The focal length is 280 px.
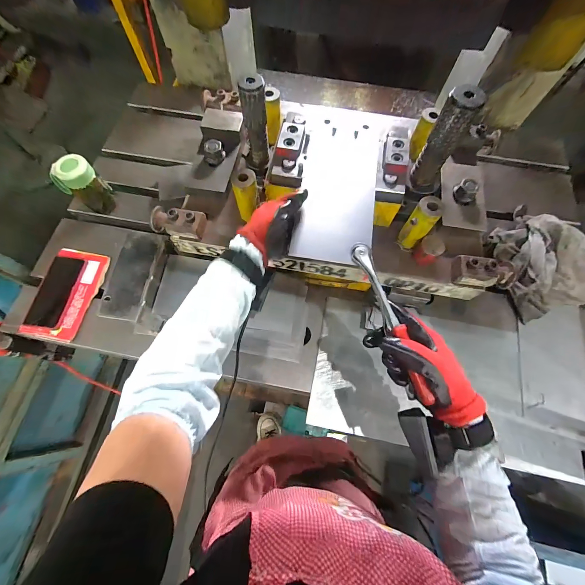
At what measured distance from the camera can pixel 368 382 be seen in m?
0.56

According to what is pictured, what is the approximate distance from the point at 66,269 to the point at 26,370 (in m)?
0.61

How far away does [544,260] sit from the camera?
592mm

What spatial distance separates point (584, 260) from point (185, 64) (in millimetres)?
1144

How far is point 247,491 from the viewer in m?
0.42

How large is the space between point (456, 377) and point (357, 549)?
200mm

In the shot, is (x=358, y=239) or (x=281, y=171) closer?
(x=358, y=239)

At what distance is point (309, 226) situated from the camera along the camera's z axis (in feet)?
1.43

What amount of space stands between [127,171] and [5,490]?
112.3 cm

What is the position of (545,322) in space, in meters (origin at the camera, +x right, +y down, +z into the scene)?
(0.529, 0.062, 0.590)

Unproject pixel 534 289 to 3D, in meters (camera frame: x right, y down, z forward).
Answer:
(0.513, -0.006, 0.598)

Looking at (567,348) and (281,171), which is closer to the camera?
(281,171)

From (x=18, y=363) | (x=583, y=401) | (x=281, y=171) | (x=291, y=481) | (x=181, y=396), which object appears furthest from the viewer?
(x=18, y=363)

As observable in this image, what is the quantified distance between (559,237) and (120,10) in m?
1.32

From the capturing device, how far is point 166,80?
102.3 centimetres

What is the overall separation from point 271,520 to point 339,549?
5.8cm

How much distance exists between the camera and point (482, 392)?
0.57m

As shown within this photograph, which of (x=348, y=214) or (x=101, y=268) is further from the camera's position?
(x=101, y=268)

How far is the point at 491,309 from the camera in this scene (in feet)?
2.00

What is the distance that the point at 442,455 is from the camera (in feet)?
1.01

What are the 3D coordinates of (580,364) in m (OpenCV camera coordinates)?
(0.593, 0.148, 0.581)

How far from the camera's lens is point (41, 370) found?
1.00 meters

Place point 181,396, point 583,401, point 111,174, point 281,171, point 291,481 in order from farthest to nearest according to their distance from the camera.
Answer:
1. point 111,174
2. point 583,401
3. point 281,171
4. point 291,481
5. point 181,396
